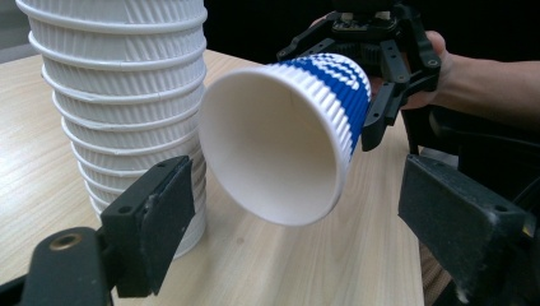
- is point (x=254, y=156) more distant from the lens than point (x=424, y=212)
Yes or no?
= Yes.
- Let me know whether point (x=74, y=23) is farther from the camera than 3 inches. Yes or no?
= Yes.
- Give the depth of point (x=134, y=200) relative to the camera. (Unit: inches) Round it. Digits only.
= 3
